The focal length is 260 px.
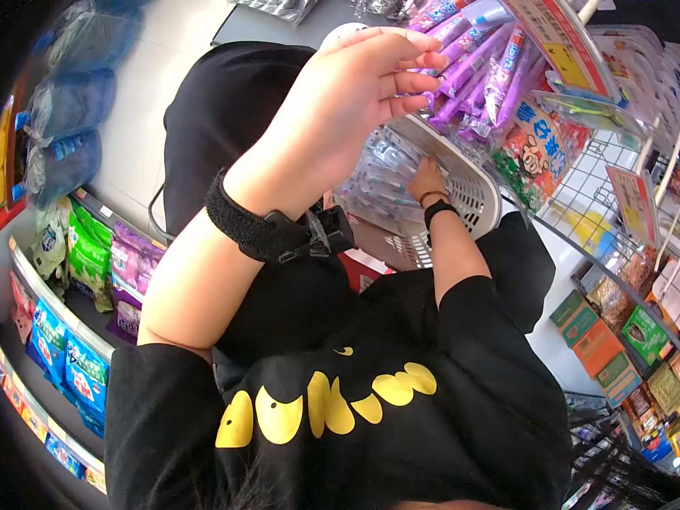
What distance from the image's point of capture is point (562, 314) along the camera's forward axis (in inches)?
40.25

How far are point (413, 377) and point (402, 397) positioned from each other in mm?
30

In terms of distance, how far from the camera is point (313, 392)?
185 millimetres

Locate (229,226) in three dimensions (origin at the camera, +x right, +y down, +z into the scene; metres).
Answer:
(-0.064, -0.016, 0.141)

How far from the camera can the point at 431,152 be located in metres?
0.602

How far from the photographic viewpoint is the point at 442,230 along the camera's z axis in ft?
1.233

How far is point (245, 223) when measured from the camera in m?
0.140

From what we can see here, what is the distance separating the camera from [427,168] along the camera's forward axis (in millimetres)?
511

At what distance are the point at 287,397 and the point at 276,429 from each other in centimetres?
2.8

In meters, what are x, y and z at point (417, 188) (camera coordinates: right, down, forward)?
(0.154, -0.134, 0.495)

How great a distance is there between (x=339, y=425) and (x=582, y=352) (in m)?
1.381

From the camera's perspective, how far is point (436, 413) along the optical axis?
0.585ft

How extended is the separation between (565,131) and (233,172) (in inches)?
21.37

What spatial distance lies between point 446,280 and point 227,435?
30.0cm

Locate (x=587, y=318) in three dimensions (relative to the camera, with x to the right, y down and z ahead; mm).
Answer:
(1279, 346, 873)

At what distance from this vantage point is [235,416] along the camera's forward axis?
0.158m

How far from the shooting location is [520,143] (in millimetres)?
345
